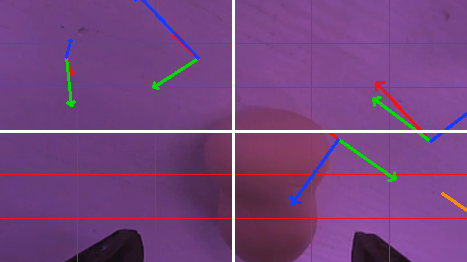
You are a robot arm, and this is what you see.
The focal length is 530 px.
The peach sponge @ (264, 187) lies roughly 2 centimeters from the fingertips.
